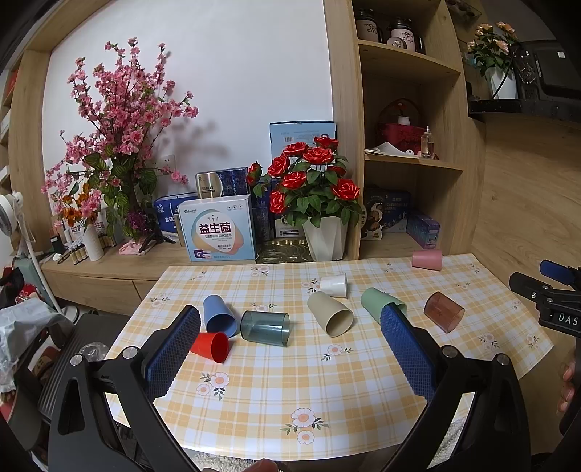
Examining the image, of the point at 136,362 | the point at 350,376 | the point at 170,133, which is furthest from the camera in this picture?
the point at 170,133

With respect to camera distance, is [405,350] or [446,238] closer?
[405,350]

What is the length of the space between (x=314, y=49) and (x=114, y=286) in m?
1.405

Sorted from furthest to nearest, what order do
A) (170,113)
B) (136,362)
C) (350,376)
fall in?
1. (170,113)
2. (350,376)
3. (136,362)

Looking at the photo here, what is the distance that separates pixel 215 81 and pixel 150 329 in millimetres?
1019

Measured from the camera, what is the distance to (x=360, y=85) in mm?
503

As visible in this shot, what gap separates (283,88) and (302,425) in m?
1.113

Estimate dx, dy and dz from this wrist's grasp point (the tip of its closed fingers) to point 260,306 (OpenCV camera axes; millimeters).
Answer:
(-73, 134, 425)

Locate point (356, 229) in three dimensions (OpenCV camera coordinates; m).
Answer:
(0.215, -0.037, 0.694)

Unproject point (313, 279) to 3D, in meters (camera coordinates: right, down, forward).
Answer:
(0.073, 0.114, 0.660)

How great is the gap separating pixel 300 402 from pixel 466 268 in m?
0.735

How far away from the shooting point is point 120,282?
766mm

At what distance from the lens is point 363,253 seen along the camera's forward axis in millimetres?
836

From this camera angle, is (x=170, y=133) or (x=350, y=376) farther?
(x=170, y=133)

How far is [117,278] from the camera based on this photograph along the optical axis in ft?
2.502

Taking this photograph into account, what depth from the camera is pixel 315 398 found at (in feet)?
1.044

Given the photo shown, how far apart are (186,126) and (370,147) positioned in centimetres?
86.6

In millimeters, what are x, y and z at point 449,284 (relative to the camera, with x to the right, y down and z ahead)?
(505, 137, 564)

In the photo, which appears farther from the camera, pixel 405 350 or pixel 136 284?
pixel 136 284

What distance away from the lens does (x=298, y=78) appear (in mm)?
796

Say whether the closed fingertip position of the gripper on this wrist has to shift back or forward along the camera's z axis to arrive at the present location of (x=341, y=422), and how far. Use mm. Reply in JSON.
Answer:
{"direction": "forward", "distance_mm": 136}

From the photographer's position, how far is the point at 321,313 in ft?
1.493

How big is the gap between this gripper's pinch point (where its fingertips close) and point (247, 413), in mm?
311

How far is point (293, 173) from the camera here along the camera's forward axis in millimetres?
593

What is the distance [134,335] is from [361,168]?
0.780 meters

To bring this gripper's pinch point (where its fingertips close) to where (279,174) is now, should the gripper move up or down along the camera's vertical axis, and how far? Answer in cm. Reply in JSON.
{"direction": "up", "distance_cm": 22.3}

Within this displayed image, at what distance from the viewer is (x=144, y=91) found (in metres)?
0.703
